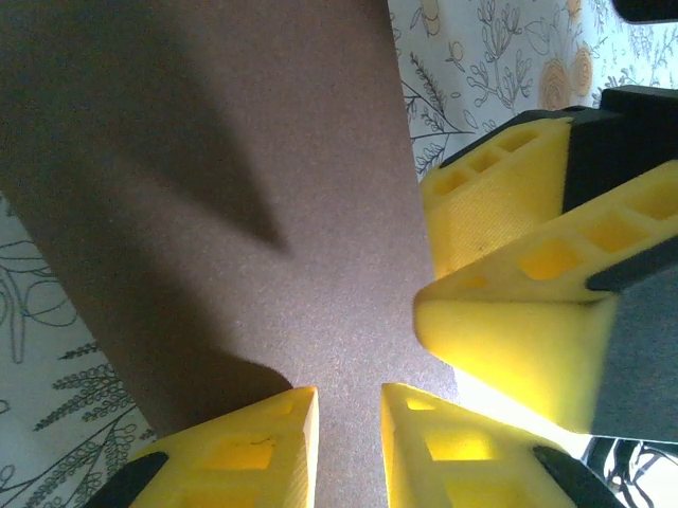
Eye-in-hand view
farther of pixel <604, 162> and pixel <227, 437>: pixel <604, 162>
farther of pixel <433, 258> and pixel <163, 365>: pixel <433, 258>
farther of pixel <367, 224> and pixel <625, 453>: pixel <625, 453>
distance between pixel <367, 224> and pixel <227, 437>: 74 millimetres
